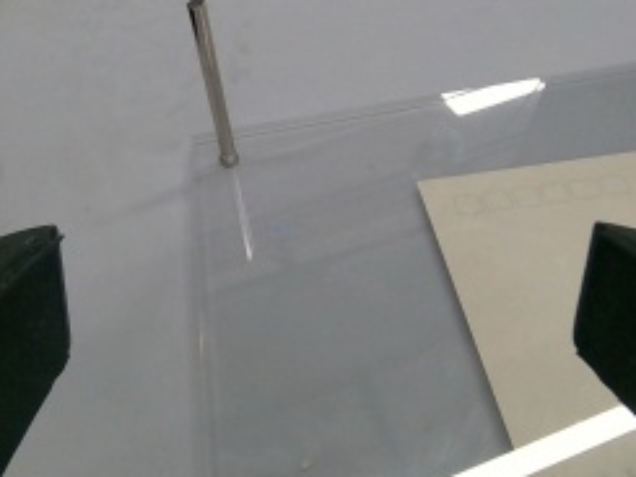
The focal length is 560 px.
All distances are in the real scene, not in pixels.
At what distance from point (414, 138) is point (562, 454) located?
126mm

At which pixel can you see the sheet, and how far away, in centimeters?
[621,200], 20.5 centimeters

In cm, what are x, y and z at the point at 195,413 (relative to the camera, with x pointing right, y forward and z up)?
(-3.5, 16.0, -5.0)

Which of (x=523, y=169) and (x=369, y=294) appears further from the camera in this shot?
(x=523, y=169)

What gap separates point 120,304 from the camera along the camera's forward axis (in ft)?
0.604

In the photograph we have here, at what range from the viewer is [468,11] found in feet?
0.952

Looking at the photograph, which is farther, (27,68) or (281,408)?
(27,68)

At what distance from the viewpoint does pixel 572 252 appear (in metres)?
0.192

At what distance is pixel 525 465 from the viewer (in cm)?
15.1

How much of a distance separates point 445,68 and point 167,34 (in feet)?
0.478

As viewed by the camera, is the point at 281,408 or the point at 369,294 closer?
the point at 281,408

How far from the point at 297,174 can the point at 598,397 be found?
4.81 inches

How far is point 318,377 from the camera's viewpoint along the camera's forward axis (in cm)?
16.6

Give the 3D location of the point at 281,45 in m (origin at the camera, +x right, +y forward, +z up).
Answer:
(-0.019, 0.280, 0.098)

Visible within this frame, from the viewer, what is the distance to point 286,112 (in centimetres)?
24.5

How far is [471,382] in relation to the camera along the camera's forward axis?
0.165 m

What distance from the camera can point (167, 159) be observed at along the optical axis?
229 millimetres

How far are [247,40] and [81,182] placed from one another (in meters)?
0.118
